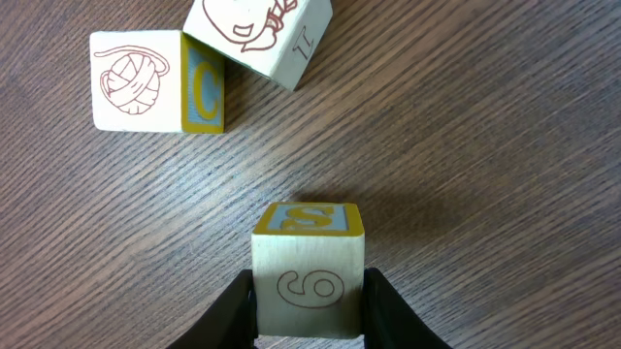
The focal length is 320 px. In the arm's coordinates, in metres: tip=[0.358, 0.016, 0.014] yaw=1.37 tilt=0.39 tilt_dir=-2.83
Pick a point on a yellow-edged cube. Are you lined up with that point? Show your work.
Yellow-edged cube: at (310, 257)
Spot straight below the gripper: (307, 286)
Gap right in the image ~ 0.002 m
Gap up in the image ~ 0.014 m
Image right, in the arm's axes = (cos(yaw), sin(yaw)) = (cos(1.37), sin(1.37)) = (0.199, 0.980)
Image up, in the arm's axes = (-sin(yaw), cos(yaw)) = (-0.980, 0.199)
Move = gap right * image right + gap up * image up = 0.002 * (0.199, 0.980) + 0.014 * (-0.980, 0.199) = (-0.013, 0.005) m
New position = tip + move = (0.358, 0.016) + (-0.013, 0.005) = (0.345, 0.021) m
Length of the move = sqrt((-0.013)**2 + 0.005**2) = 0.014 m
Lined up (within 0.02 m)? 0.014 < 0.02, so yes
